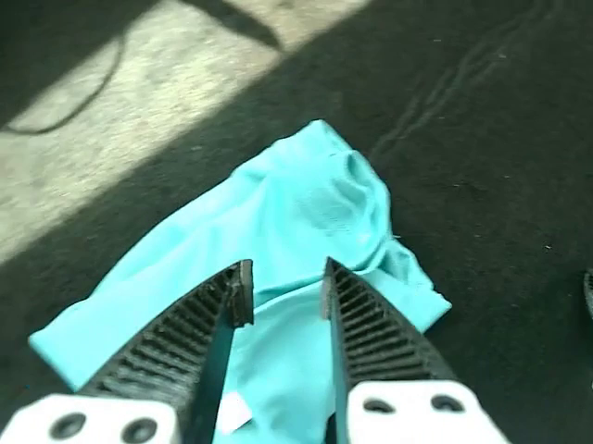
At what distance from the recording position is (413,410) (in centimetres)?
7.5

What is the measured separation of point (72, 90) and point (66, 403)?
7.14 inches

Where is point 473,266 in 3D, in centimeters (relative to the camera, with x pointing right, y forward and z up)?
(9.9, 22.4, -2.7)

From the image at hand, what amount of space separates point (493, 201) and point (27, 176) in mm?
240

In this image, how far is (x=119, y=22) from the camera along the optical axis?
21.4 cm

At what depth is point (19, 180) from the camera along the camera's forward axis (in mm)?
208

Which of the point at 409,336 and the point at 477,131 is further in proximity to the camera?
the point at 477,131

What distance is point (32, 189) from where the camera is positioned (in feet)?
0.684

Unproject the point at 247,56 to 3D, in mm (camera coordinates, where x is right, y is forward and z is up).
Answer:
(-20, 220, 83)

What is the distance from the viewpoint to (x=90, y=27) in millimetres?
213

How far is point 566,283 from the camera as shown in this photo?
0.744 feet

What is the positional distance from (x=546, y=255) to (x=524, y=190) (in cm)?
3.7

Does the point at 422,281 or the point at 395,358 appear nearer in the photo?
the point at 395,358

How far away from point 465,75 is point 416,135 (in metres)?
0.043

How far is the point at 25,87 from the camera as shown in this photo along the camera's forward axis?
21.1 cm

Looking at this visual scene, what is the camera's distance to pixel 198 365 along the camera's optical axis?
0.289ft

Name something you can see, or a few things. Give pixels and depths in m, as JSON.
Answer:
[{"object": "teal shirt", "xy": [306, 213], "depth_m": 0.208}]
